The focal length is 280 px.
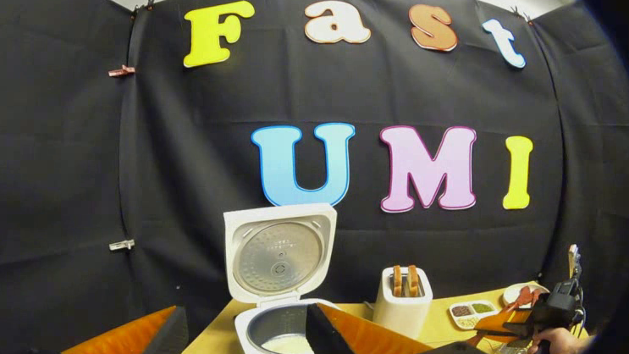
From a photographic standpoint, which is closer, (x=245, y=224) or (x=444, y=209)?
(x=245, y=224)

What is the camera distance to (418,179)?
0.837 metres

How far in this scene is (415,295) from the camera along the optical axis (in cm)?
57.0

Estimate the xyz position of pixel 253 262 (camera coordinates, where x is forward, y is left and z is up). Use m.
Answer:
(0.517, 0.118, -0.198)

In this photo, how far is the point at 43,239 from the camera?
1.437 feet

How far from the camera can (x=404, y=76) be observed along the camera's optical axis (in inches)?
33.12

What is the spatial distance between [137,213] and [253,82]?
0.687 metres

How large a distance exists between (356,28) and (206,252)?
1086mm

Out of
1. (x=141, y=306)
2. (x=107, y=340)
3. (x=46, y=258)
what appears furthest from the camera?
(x=141, y=306)

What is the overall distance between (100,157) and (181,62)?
0.506 metres

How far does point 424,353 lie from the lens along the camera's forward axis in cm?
7.9

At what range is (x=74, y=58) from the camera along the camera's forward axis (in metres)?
0.545

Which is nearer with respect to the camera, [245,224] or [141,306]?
[245,224]

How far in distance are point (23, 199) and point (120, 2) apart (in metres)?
1.110

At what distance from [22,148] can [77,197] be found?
26.3 cm

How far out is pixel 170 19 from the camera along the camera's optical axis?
0.840 meters

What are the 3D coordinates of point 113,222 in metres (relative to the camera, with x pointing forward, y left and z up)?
(0.738, 0.686, -0.181)

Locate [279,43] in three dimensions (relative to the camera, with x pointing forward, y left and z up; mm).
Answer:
(862, 92, 542)

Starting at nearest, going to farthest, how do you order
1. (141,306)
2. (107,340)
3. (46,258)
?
(107,340)
(46,258)
(141,306)

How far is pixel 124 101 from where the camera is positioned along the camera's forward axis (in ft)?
2.649

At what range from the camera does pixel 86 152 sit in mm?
636

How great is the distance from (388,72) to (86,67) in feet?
3.423
